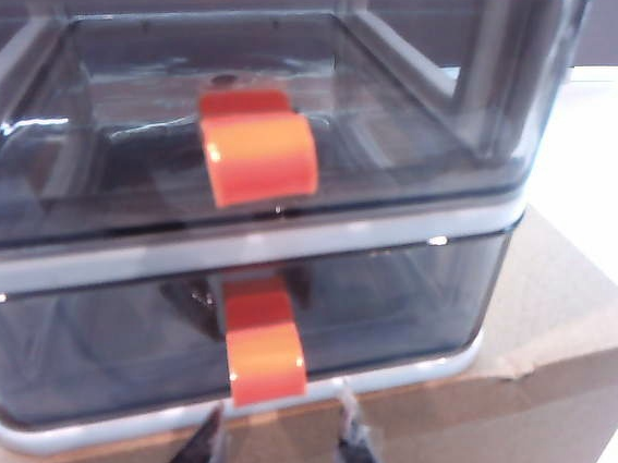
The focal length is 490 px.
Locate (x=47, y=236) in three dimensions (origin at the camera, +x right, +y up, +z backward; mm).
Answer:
(-51, -1, -99)

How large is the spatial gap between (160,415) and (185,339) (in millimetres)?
21

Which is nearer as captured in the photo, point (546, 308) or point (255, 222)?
point (255, 222)

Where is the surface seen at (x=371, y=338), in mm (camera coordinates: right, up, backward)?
(17, -30, -137)

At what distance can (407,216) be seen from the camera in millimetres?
114

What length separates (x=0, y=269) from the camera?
9.8 cm

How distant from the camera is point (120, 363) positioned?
12.2cm

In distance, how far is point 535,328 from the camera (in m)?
0.156

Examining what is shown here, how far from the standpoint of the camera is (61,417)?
125 mm

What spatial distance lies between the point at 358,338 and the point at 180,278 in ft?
0.174

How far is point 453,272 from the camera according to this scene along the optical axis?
0.427 ft

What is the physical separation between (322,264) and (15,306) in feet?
0.217

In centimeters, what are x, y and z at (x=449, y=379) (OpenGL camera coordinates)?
(4.1, -4.3, -14.2)

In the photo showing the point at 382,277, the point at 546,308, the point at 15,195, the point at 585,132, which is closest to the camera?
the point at 15,195

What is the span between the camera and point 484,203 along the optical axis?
11.6 centimetres

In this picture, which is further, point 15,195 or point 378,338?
point 378,338

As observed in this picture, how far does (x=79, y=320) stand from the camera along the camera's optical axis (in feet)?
0.371

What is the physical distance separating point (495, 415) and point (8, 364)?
13.4 centimetres

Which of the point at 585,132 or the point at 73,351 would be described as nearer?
the point at 73,351

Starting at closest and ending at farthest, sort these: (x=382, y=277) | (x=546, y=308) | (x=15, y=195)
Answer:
(x=15, y=195) → (x=382, y=277) → (x=546, y=308)

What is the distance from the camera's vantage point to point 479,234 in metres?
0.121

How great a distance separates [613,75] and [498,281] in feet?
2.010

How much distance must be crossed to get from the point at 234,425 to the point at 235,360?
3.3 centimetres
